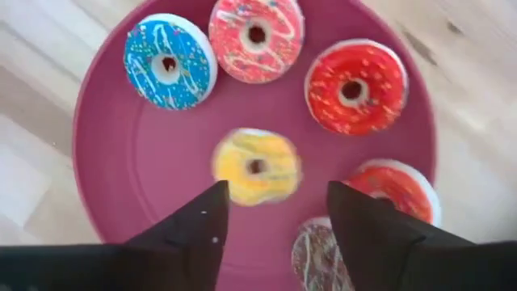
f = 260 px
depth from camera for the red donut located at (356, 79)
127 mm
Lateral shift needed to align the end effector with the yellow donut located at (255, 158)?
left 11 mm
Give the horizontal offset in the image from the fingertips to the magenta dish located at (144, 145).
left 81 mm
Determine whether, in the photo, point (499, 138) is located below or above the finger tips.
above
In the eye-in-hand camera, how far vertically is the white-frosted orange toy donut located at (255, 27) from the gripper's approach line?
up 66 mm
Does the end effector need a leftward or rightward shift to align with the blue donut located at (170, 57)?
left
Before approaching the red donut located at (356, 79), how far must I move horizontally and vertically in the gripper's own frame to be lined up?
right 38 mm, then up 42 mm
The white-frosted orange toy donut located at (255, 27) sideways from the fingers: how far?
left 11 mm
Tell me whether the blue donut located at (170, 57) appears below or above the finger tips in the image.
above
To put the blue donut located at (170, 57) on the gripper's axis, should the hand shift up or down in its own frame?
up
